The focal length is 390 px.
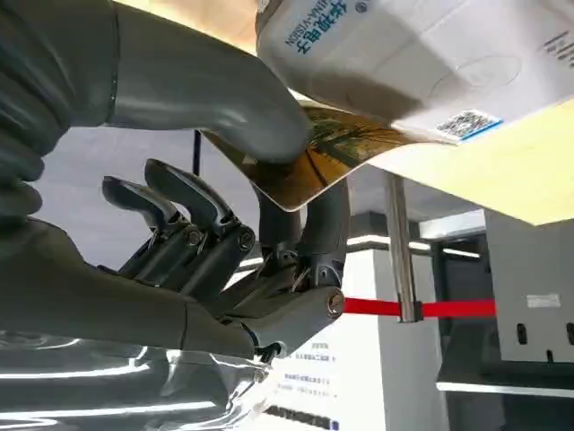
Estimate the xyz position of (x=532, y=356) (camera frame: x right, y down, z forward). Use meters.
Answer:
(0.570, 0.327, 0.865)

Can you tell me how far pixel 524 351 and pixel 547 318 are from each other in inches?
3.75

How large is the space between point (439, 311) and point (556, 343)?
48.3 centimetres

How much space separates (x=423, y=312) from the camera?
1.34 metres

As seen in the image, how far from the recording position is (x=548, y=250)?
91.7 centimetres

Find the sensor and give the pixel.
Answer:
[445,54]

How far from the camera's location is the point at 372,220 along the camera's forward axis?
331.6cm

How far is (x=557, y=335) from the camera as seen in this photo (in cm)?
85.0

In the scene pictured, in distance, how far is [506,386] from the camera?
0.86m

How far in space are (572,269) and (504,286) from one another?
154 millimetres

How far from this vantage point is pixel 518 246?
95.8 cm

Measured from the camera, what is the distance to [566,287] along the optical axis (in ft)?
2.86

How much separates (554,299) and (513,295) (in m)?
0.09

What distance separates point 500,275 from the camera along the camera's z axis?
37.88 inches

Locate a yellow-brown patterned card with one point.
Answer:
[328,155]

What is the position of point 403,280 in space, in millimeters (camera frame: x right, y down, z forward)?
(417, 234, 1372)
